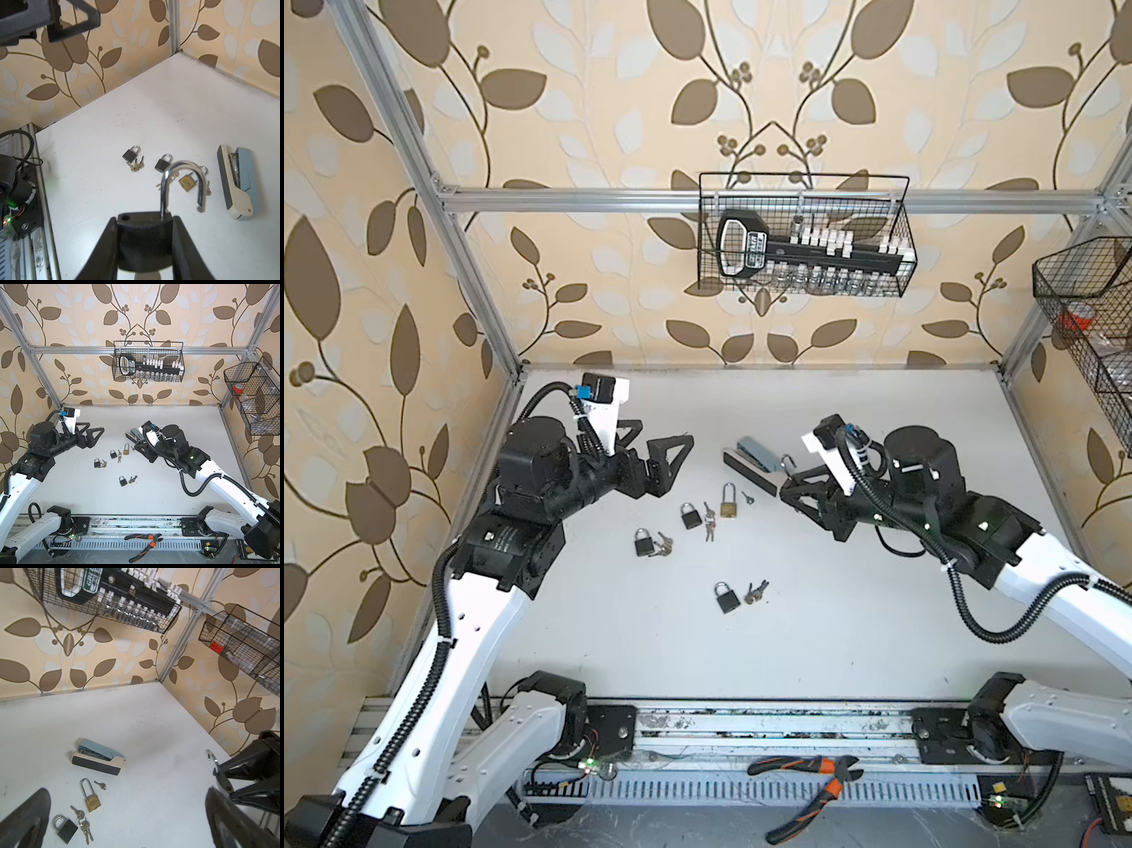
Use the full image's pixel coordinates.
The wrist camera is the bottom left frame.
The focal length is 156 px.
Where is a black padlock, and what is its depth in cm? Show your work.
Location: (66, 827)
Opposite edges: (54, 817), (72, 836)
Apparent span = √((72 − 54)² + (836 − 817)²) = 26 px
True span ≈ 5.4 cm
Depth = focal length × true span / apparent span = 156 × 5.4 / 26 = 32.4 cm
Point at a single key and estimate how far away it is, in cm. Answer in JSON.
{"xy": [101, 785], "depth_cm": 42.6}
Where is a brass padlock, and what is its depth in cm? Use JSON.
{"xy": [92, 802], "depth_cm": 38.2}
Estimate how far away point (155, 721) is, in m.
0.69
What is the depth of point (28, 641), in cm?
45.4
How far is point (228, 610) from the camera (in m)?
0.68
